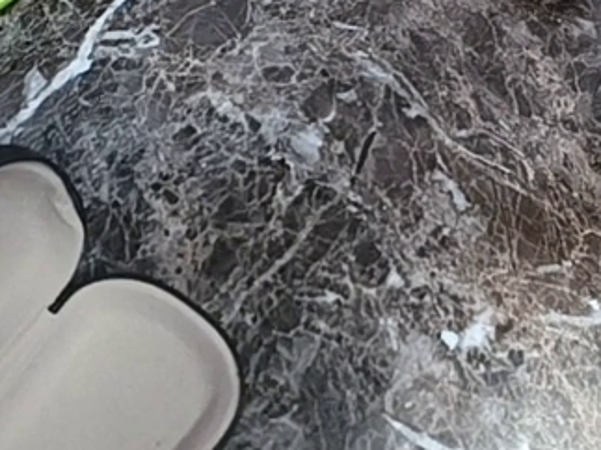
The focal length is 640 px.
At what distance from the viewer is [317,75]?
0.713 feet

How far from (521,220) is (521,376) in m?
0.05

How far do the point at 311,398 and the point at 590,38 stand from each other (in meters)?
0.18

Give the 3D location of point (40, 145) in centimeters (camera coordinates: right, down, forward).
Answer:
(-8.4, -2.7, 19.6)

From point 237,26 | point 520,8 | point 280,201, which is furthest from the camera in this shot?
point 520,8

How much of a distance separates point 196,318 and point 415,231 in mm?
77

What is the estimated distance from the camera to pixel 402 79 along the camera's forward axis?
0.725 feet

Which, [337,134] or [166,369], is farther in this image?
[337,134]

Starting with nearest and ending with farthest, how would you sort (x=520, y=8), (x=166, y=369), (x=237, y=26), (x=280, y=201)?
1. (x=166, y=369)
2. (x=280, y=201)
3. (x=237, y=26)
4. (x=520, y=8)

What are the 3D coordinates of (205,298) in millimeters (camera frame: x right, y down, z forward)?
(-28, 21, 185)

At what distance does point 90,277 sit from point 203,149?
0.179 feet

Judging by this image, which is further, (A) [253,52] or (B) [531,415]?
(A) [253,52]

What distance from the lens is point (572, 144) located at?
8.70 inches

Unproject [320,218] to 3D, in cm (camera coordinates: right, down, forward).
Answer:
(0.6, -0.2, 19.8)

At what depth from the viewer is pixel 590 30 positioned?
0.24 metres

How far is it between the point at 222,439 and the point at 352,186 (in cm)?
8.9

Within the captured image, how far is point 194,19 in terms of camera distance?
221mm

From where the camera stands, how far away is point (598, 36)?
0.24 m

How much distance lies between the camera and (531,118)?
222mm

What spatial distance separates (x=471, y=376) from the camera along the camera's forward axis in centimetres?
18.6

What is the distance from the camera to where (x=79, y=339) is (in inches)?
6.42

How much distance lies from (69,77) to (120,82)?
0.060ft

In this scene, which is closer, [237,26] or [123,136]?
[123,136]
